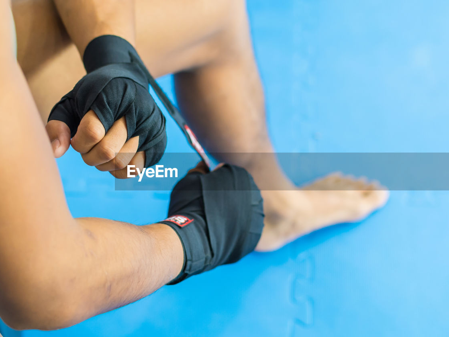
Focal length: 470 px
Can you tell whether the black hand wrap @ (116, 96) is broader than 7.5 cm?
Yes.

